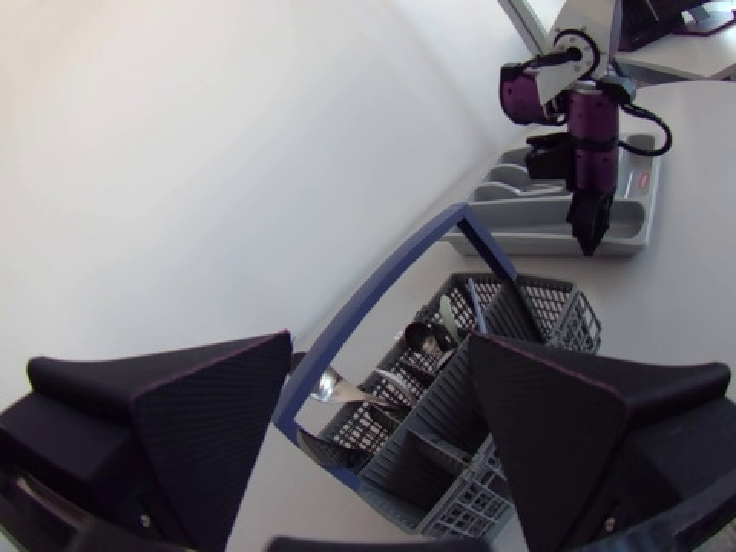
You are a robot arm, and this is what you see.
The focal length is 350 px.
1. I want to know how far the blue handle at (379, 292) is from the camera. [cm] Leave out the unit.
22.3
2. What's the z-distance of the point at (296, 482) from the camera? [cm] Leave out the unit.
42.4
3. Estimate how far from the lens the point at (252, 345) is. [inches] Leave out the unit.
3.2
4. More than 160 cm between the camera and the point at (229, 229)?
no
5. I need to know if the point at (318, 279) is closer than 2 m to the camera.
yes
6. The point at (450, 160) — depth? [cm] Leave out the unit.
87.9
